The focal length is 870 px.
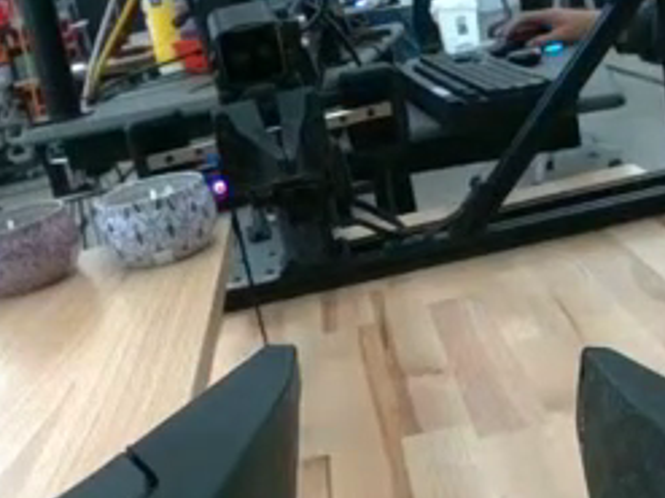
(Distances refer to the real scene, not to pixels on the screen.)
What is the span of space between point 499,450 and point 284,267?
1.084 feet

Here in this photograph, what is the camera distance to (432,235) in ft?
2.53

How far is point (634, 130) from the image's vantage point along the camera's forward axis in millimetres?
799

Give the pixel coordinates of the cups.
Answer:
[22,243]

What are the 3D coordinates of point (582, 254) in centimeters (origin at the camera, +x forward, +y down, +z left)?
(71.7, 0.4, -20.8)

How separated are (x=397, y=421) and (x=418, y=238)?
0.26 metres

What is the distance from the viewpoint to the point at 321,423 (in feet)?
1.83

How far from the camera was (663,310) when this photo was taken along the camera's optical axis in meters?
0.59

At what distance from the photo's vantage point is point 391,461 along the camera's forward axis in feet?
1.64

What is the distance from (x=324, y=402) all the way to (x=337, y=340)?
0.10 metres

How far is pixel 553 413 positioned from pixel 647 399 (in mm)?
438

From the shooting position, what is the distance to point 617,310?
1.990ft

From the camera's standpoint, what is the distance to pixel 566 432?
19.14 inches

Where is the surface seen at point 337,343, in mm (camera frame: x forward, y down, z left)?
(669, 72, -5)

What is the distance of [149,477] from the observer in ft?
0.24
